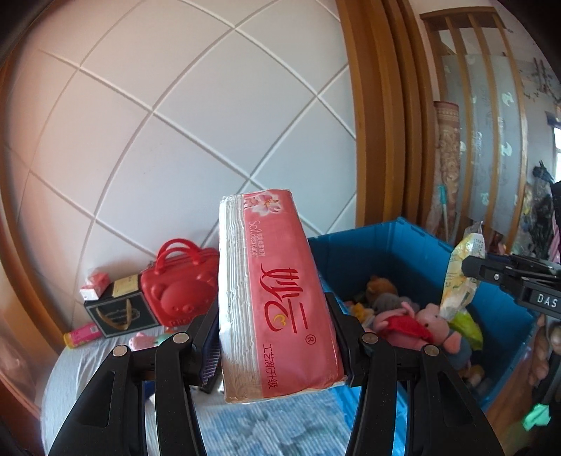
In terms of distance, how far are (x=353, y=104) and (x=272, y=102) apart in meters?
0.368

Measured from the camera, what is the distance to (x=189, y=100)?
0.561 meters

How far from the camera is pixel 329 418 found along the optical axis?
38.1 centimetres

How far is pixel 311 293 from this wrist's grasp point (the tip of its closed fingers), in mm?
46

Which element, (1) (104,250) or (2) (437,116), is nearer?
(1) (104,250)

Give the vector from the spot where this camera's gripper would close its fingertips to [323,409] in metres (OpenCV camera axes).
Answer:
(0.114, 0.386, 0.274)

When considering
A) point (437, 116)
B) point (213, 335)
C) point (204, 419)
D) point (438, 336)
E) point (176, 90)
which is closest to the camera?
point (213, 335)

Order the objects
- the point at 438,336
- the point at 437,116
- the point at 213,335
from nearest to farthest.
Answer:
the point at 213,335 < the point at 438,336 < the point at 437,116

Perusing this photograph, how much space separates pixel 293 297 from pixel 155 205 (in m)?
0.725

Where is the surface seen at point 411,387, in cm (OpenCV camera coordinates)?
(5.0, 5.5, 5.5)

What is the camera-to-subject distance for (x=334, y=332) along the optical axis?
81 millimetres

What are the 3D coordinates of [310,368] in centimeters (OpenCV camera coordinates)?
(1.2, 4.6, 6.7)

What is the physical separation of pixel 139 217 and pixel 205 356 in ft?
2.450

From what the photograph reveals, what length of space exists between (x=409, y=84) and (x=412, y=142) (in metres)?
0.280

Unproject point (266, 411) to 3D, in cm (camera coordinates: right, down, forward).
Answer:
(-2.7, 42.9, 41.6)

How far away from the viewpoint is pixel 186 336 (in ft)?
0.242

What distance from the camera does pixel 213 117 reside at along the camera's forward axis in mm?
614

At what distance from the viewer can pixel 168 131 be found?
1.899 ft

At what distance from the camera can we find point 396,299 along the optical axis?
0.522 metres

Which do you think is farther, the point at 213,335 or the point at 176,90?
the point at 176,90

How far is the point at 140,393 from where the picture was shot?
52mm

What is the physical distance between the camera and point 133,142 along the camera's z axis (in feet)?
1.791

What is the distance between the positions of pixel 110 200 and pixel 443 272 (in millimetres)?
1077

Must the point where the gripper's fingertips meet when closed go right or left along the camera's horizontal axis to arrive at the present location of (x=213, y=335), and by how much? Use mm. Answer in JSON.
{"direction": "left", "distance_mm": 25}

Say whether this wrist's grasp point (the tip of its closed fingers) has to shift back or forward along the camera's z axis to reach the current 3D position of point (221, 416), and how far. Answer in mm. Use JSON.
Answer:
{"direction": "forward", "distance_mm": 269}

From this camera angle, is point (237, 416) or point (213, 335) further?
point (237, 416)

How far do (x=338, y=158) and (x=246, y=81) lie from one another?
0.478 meters
